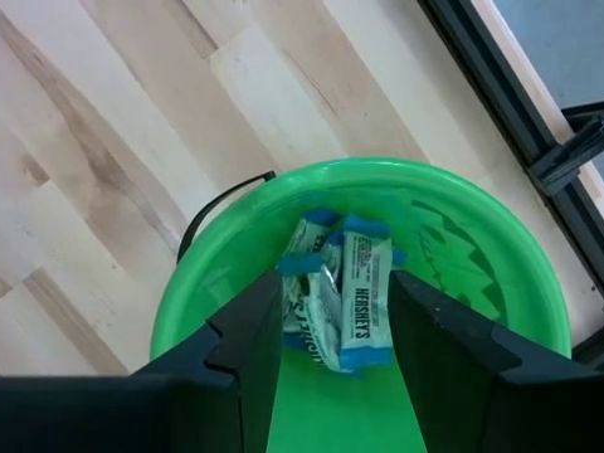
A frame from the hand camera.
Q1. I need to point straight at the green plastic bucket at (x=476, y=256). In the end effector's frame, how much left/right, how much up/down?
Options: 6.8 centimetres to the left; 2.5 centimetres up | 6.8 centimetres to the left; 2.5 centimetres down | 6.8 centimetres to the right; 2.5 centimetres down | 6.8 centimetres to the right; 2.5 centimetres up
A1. 6.8 centimetres to the right; 2.5 centimetres down

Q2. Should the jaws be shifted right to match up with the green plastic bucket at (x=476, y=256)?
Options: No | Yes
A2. Yes

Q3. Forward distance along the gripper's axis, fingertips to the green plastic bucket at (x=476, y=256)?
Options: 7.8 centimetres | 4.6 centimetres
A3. 7.8 centimetres

